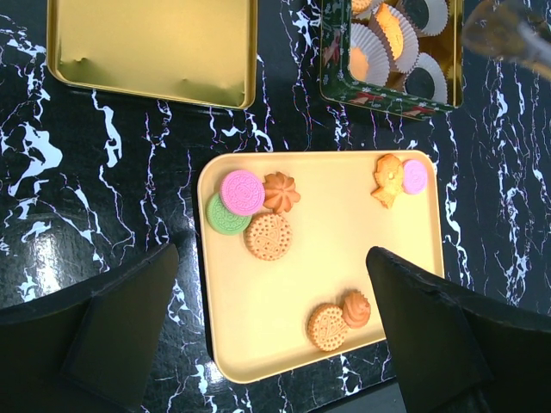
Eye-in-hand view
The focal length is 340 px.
**Which horizontal side of the robot's hand does the yellow rectangular tray @ (x=181, y=51) occupy in the photo?**
left

**Which horizontal direction in the frame leads the orange cookie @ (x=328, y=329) to the yellow rectangular tray @ (x=181, y=51)?**
left

**Vertically in the image, from the yellow rectangular tray @ (x=181, y=51) to the orange cookie: up or down?**
down

**Would the gripper's fingertips be past the orange cookie after a 4.3 inches push forward?**
yes

**Is advancing the gripper 5 inches enough to take its fingertips past the yellow rectangular tray @ (x=181, y=51)?**
no

